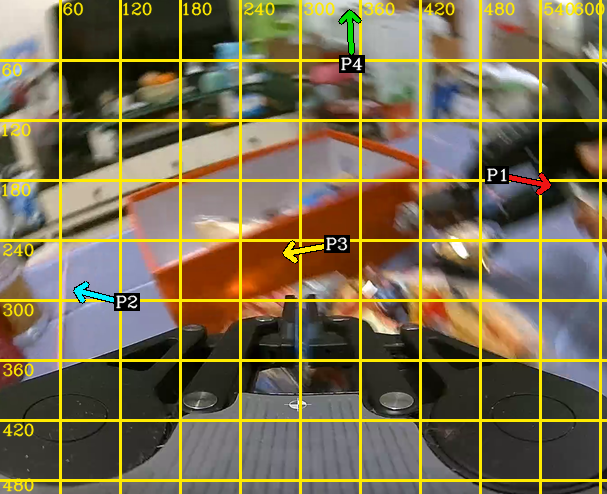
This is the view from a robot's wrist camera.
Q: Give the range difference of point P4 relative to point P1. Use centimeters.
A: About 153.0 centimetres further away.
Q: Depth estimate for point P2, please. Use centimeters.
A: Close to 35.9 centimetres.
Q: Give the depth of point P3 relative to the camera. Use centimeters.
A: 26.1 centimetres.
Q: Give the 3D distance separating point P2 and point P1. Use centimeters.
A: Around 52.5 centimetres.
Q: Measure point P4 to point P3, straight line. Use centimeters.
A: Best guess: 212.8 centimetres.
